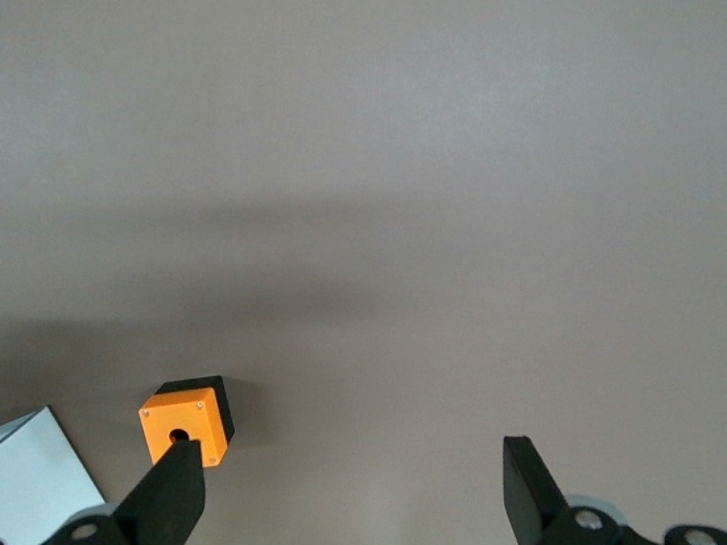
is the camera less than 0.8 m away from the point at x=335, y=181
yes
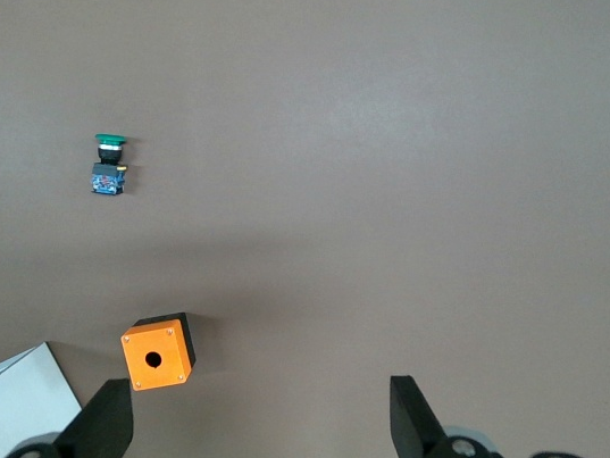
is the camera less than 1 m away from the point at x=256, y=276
yes
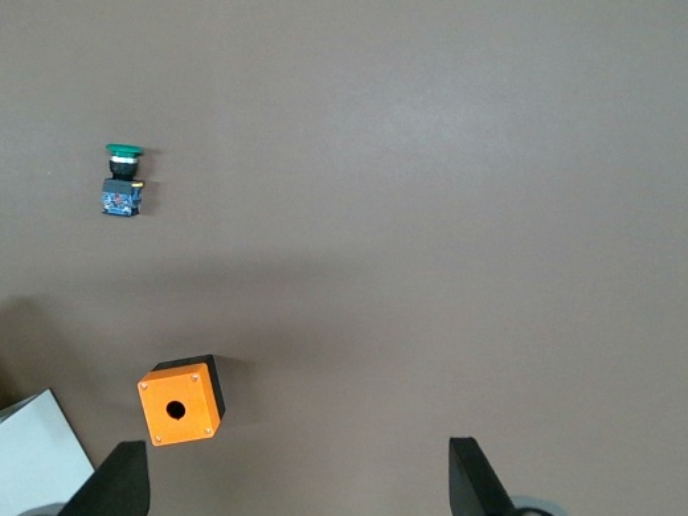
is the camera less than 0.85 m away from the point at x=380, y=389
yes
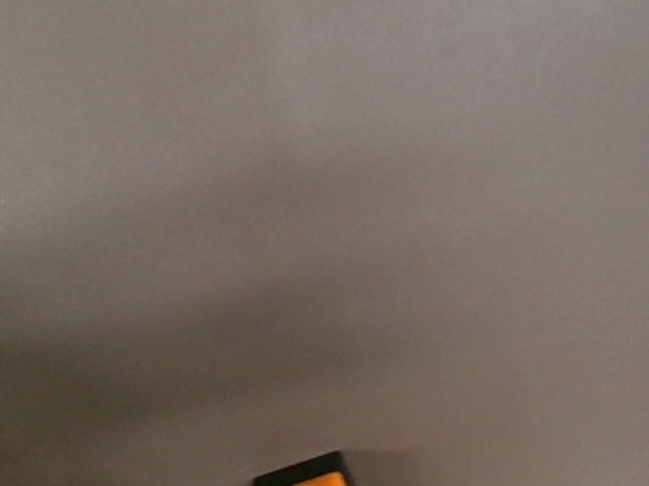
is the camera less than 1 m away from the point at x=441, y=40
yes
